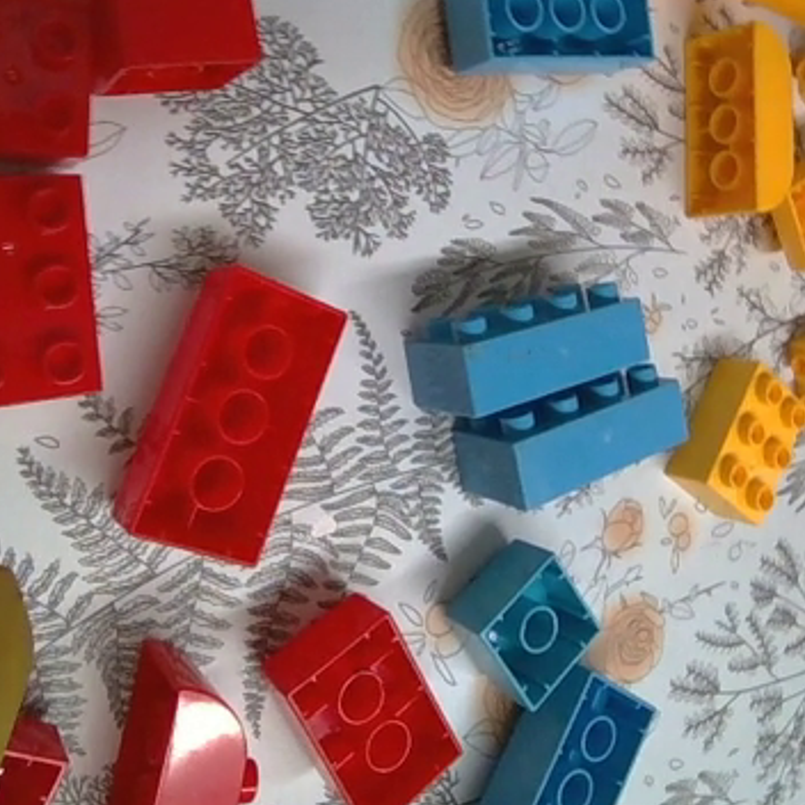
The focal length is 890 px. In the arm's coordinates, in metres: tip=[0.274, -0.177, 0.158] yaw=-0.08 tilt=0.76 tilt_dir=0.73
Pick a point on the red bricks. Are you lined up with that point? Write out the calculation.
Red bricks: pixel (227, 410)
Where the gripper would land if lowered vertically: (162, 466)
Offset right in the picture ≈ 0.015 m
Offset up in the picture ≈ 0.012 m
Picture right, in the arm's axes = (cos(yaw), sin(yaw)) = (cos(-0.08), sin(-0.08)) = (0.997, -0.080)
Picture up, in the arm's axes = (-sin(yaw), cos(yaw)) = (0.080, 0.997)
Move = offset right * picture right + offset up * picture up = 0.015 * (0.997, -0.080) + 0.012 * (0.080, 0.997) = (0.016, 0.011) m
New position = tip + move = (0.274, -0.177) + (0.016, 0.011) = (0.290, -0.166) m
Distance to move = sqrt(0.016^2 + 0.011^2) = 0.019 m
Lined up (within 0.02 m)? 0.019 < 0.02, so yes
